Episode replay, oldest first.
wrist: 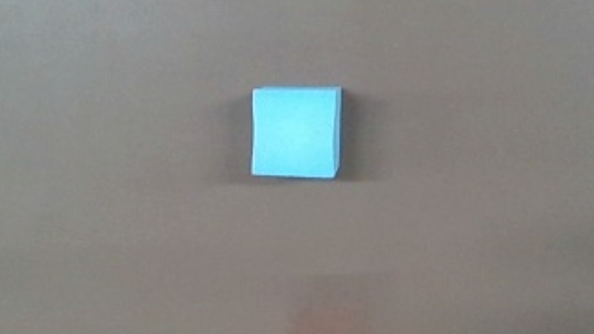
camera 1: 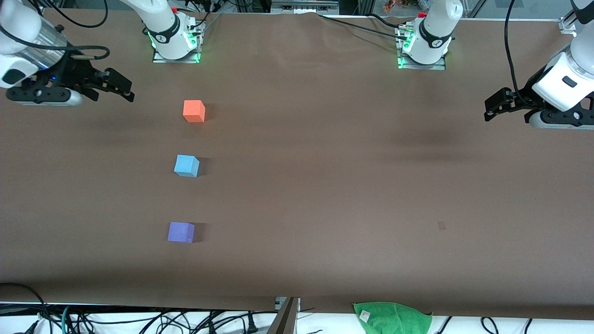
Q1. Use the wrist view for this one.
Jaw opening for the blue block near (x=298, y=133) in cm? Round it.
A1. Approx. 6 centimeters

